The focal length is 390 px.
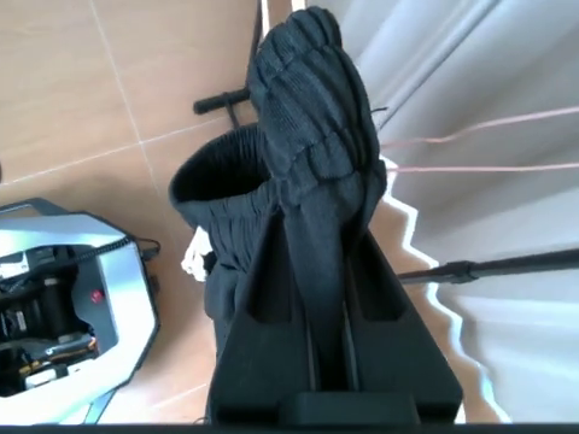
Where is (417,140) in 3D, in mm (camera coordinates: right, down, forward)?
(426, -253, 1290)

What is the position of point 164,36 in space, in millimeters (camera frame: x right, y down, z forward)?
(-476, -688, 1456)

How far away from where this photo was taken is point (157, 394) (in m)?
1.209

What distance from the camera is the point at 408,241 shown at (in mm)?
1487

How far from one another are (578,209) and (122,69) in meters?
1.455

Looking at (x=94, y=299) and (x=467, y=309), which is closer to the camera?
(x=94, y=299)

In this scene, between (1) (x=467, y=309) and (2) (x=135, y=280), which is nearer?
(2) (x=135, y=280)

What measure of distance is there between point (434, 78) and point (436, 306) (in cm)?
84.7

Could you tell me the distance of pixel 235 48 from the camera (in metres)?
1.510

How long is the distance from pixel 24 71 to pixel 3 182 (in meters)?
0.393

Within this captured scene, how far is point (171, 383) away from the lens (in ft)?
4.016

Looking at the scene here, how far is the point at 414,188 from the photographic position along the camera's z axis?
1.440 meters

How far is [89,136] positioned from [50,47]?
0.354 m

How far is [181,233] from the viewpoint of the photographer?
4.334ft

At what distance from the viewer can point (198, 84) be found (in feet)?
4.749

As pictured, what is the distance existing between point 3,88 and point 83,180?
40.7 centimetres

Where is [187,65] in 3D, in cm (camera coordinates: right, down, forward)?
(-38.6, -57.4, 145.4)

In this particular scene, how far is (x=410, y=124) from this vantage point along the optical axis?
4.294ft

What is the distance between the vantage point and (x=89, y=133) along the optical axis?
1292 mm

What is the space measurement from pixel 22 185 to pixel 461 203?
1404 mm

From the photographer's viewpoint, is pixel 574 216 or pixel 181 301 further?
pixel 181 301
